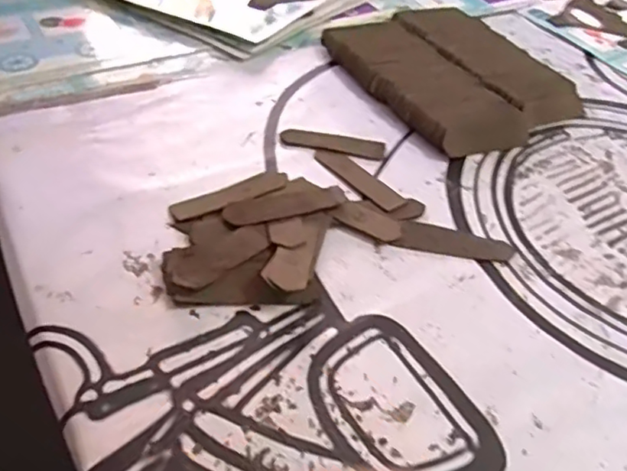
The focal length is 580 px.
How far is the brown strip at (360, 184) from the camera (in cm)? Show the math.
Endpoints: (319, 149), (398, 207)
Physical span ≈ 8.9 cm
Span in the image = sqrt((398 - 319)^2 + (207 - 149)^2) = 98 px
Depth = focal length * physical span / span in the image = 580 * 8.9 / 98 = 52.7 cm
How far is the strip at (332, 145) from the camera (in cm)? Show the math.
Endpoints: (279, 135), (384, 153)
Physical span ≈ 10.4 cm
Span in the image = sqrt((384 - 279)^2 + (153 - 135)^2) = 107 px
Depth = focal length * physical span / span in the image = 580 * 10.4 / 107 = 56.4 cm
